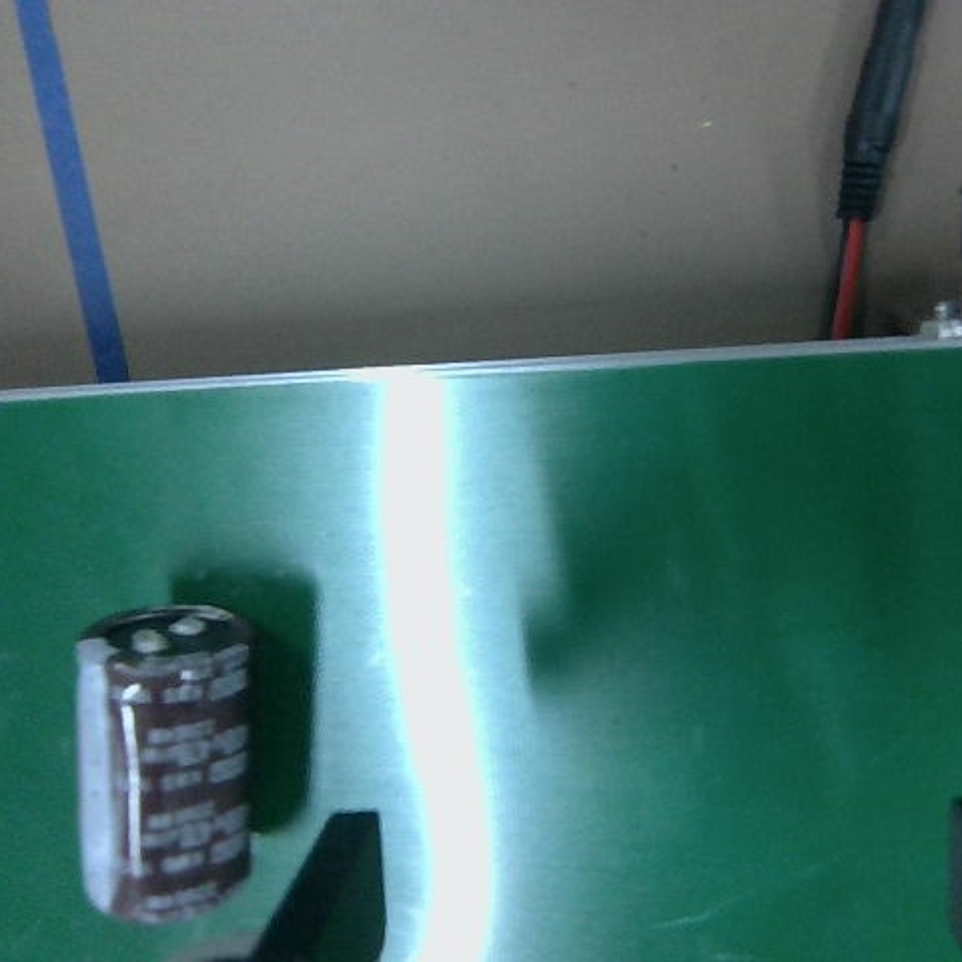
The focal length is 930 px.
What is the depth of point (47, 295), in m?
0.25
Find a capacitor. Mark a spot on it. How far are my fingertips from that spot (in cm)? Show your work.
Where the fingertips would meet: pixel (659, 823), depth ≈ 16.0 cm
Capacitor: pixel (165, 680), depth ≈ 16.7 cm
Ahead = object depth - fingertip depth = 16.7 - 16.0 = 0.7 cm
Right of the fingertips ≈ -8.9 cm
Down from the fingertips ≈ -2.3 cm
Total distance = √(ahead² + right² + down²) = √(0.7² + (-8.9)² + (-2.3)²) = 9.2 cm
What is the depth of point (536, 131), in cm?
22.1
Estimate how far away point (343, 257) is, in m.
0.24
